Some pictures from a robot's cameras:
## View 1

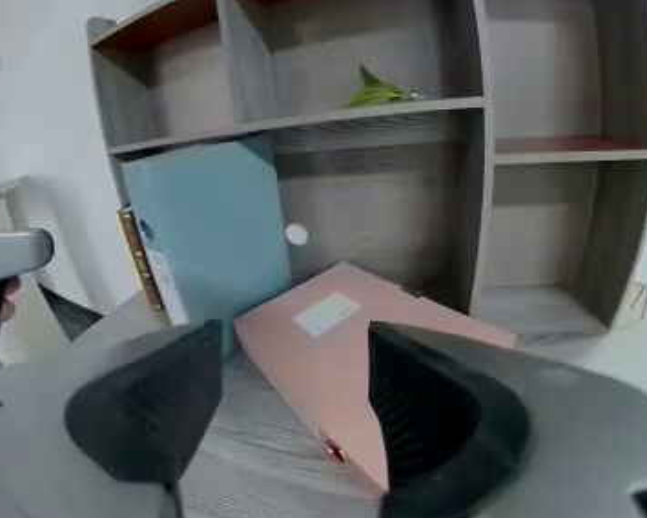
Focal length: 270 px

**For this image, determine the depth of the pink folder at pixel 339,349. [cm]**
36.1

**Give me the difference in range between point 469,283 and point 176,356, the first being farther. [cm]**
29.3

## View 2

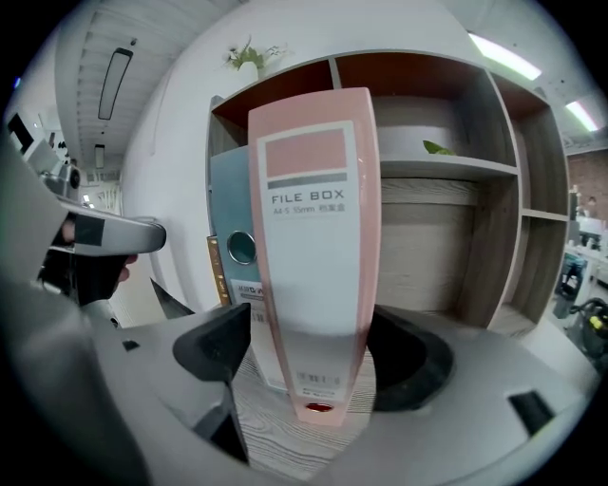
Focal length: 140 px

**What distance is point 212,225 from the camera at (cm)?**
30.6

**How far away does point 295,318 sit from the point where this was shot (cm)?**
6.8

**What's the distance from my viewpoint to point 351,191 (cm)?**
5.1

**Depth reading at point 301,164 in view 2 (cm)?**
5.3

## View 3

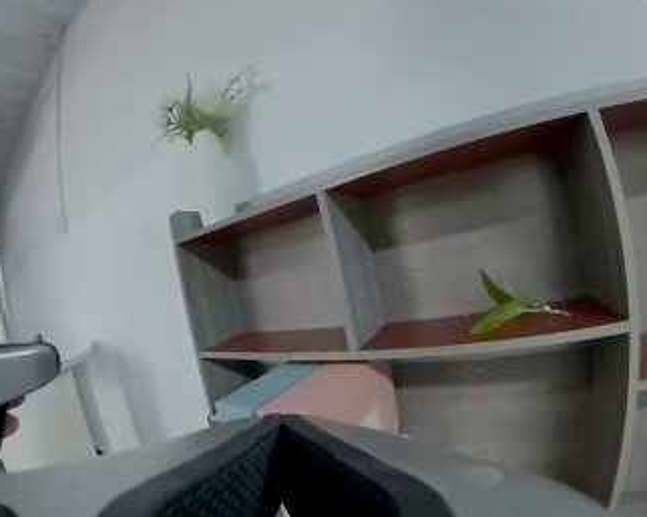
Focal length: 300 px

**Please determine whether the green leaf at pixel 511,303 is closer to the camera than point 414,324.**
Yes.

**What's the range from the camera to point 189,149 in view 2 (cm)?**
51.7

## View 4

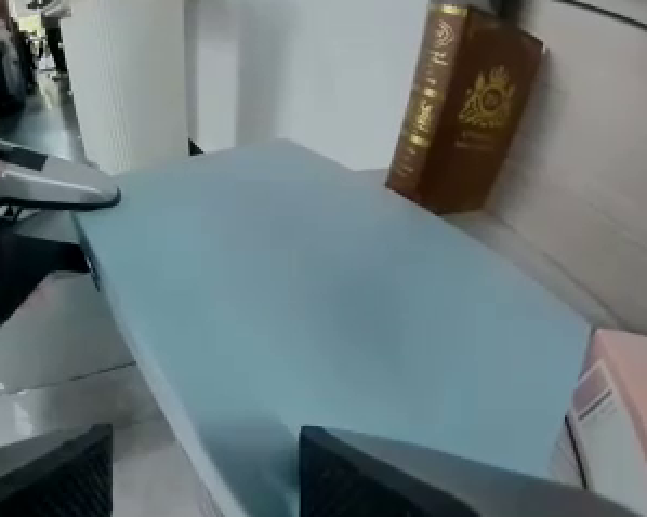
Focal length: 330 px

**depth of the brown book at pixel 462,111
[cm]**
32.8

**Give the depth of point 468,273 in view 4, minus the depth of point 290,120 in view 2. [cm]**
13.4

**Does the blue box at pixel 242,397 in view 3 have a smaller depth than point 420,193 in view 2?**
No.

